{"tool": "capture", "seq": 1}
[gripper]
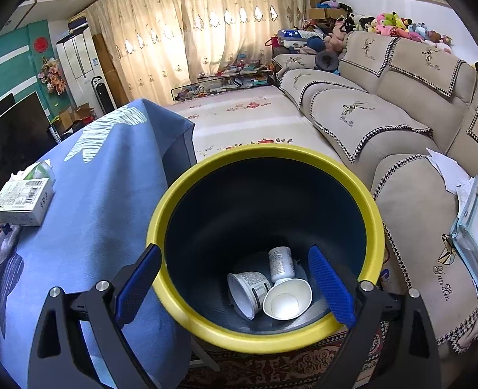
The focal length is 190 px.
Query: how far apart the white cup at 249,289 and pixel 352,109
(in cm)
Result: 91.5
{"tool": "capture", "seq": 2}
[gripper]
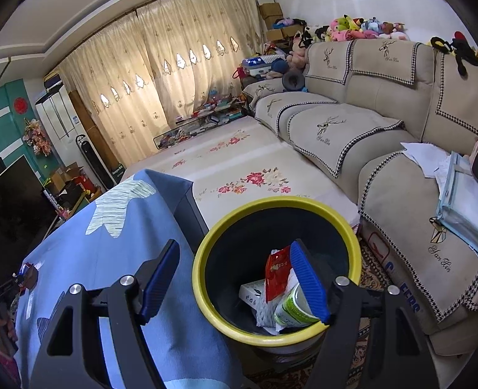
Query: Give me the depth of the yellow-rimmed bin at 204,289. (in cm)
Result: 24.1
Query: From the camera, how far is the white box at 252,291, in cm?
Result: 33.3
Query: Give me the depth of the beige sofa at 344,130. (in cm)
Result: 79.8
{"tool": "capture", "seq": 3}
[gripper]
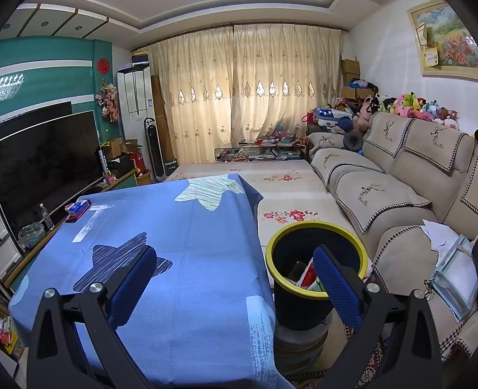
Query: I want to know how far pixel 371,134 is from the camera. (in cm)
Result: 166.3
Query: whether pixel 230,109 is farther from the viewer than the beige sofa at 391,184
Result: yes
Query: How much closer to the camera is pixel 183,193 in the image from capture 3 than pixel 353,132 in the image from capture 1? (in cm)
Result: 13.9
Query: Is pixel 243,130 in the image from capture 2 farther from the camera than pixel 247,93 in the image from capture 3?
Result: no
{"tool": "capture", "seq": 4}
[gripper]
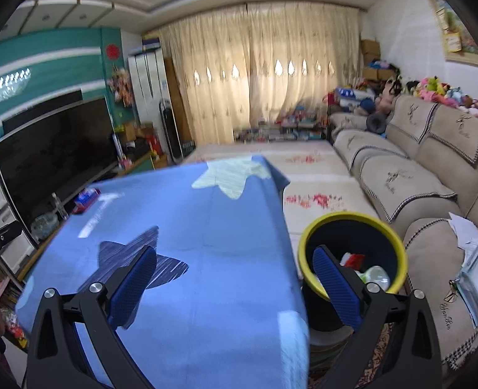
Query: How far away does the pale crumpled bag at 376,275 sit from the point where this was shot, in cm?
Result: 24.3
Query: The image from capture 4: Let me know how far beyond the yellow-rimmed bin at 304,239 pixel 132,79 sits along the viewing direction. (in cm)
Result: 165.3
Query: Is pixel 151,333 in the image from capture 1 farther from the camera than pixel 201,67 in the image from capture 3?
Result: no
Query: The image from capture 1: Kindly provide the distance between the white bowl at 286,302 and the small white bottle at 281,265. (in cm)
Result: 6.9
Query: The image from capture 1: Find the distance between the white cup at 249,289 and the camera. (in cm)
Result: 28.4
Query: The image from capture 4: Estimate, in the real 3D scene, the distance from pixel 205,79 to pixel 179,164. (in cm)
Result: 137.8
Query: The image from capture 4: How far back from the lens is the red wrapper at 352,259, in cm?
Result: 34.8
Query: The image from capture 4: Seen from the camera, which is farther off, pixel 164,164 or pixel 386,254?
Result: pixel 164,164
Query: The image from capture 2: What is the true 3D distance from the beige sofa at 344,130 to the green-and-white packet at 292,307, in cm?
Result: 88.4
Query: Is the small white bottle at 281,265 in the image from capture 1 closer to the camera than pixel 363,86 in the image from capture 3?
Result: yes
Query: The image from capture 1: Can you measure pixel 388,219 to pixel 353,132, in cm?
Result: 41.5
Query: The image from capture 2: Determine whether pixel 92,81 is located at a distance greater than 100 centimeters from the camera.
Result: yes
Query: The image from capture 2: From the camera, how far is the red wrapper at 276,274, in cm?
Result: 29.0
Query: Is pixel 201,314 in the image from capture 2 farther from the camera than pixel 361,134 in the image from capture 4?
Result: no
